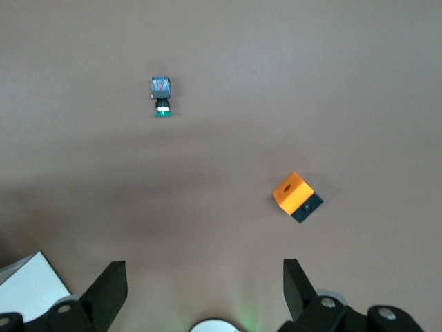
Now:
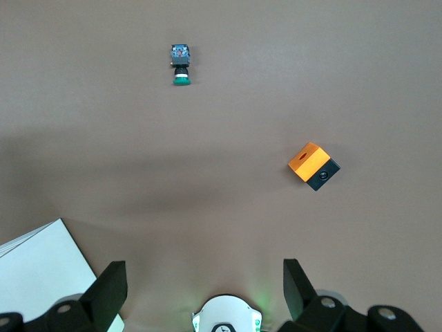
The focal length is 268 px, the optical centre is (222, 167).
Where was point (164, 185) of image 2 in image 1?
[148, 216]
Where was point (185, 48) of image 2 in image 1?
[166, 80]
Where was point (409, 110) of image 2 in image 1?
[390, 140]
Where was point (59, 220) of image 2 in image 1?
[39, 253]
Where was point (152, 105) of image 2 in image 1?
[133, 137]
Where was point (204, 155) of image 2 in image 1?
[188, 186]
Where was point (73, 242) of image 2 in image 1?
[55, 274]
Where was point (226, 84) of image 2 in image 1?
[208, 115]
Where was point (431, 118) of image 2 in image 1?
[411, 147]
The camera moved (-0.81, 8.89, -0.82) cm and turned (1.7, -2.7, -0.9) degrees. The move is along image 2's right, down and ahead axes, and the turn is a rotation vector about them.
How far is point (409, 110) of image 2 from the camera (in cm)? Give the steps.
In image 1: (390, 140)
Lens distortion: small
Without the rotation = (390, 140) rotated by (-1.7, 2.7, 0.9) degrees = (408, 150)
Disparity in y = 150 − 110 = 40 px
Pixels from centre = 150 − 167 = -17 px
Depth = (focal length × move down − pixels from centre × move ahead) / disparity = (268 × 8.89 − (-17) × (-0.82)) / 40 = (2382.52 − 13.94) / 40 = 2368.58 / 40 = 59.2 cm
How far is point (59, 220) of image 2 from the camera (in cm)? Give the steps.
In image 1: (39, 253)
Lens distortion: small
Without the rotation = (39, 253) rotated by (-1.7, 2.7, 0.9) degrees = (54, 256)
Disparity in y = 256 − 220 = 36 px
Pixels from centre = 256 − 167 = 89 px
Depth = (focal length × move down − pixels from centre × move ahead) / disparity = (268 × 8.89 − 89 × (-0.82)) / 36 = (2382.52 − (-72.98)) / 36 = 2455.5 / 36 = 68.2 cm
